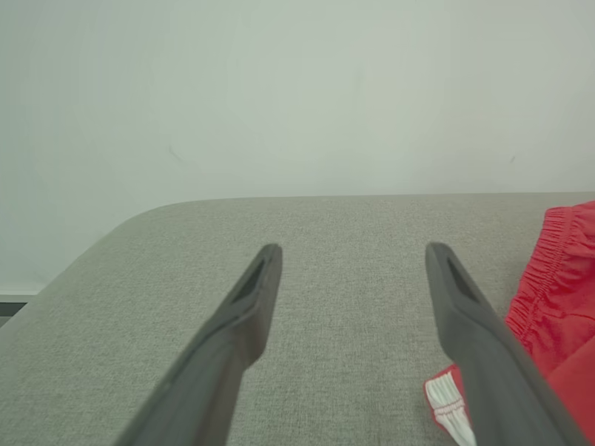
The range from the camera to point (26, 338) is 12.4 in.
With point (95, 408) set to zero depth, point (571, 55) sits at 10.7 in.
In this image, the depth of point (500, 211) is roughly 15.3 in.
distance from point (101, 15) to point (26, 338) is roughly 19.9 in
